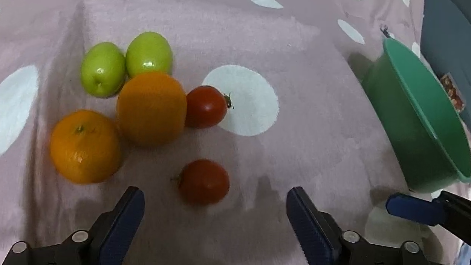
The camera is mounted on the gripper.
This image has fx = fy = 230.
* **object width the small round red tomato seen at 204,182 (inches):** 1
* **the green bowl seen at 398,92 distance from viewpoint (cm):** 16
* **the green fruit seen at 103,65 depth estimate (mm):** 140
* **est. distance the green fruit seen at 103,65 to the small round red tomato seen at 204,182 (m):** 0.10
